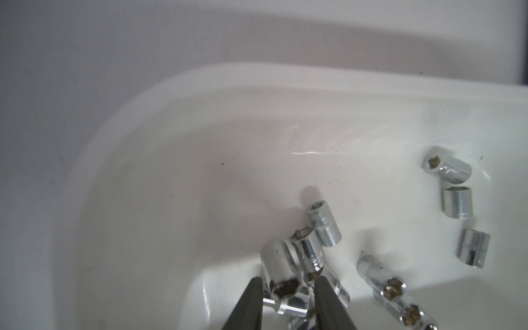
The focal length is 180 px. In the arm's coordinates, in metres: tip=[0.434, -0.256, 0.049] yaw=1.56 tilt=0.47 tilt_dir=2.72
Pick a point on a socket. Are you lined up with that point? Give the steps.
Socket: at (280, 269)
Going straight down, the gripper lands at: (270, 262)
Error right in the picture ~ 0.005 m
Error up in the picture ~ -0.002 m
Picture right, in the arm's axes = (cos(yaw), sin(yaw)) = (cos(1.56), sin(1.56)) = (0.011, 1.000)
Picture up, in the arm's axes = (-sin(yaw), cos(yaw)) = (-1.000, 0.011)
Move = error right * picture right + error up * picture up = 0.005 * (0.011, 1.000) + (-0.002) * (-1.000, 0.011) = (0.002, 0.005) m
New position = tip + move = (0.434, -0.256) + (0.002, 0.005) = (0.436, -0.251) m
Length of the move = sqrt(0.002**2 + 0.005**2) = 0.005 m
Lined up (within 0.02 m)? 0.005 < 0.02, so yes
